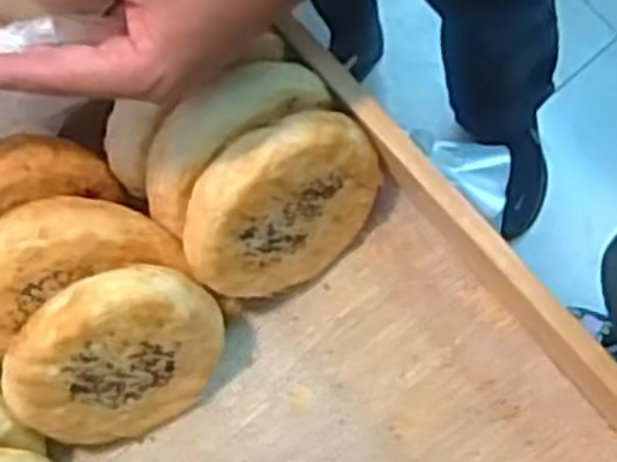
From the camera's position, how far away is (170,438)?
0.59 meters

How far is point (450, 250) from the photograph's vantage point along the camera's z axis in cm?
59.0

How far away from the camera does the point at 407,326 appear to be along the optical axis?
58.7 cm

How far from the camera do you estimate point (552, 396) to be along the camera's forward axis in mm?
564

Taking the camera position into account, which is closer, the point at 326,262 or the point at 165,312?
the point at 165,312

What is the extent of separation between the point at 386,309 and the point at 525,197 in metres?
0.83

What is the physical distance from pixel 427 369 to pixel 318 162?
0.14 m

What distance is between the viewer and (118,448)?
59.0cm

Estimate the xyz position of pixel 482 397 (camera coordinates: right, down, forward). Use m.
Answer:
(0.104, 0.099, 0.568)

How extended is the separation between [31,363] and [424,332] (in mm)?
222

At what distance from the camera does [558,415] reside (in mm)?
560

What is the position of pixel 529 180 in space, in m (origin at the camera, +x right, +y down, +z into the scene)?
(0.317, -0.072, 1.371)

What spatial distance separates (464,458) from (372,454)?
55 mm

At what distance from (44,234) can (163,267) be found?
6.4 centimetres

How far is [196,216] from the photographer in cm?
52.2

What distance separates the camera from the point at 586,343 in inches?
19.48

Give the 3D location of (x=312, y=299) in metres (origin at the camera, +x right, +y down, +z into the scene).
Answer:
(0.003, 0.043, 0.603)

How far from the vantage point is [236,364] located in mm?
595

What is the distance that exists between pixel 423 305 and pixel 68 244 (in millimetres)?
206
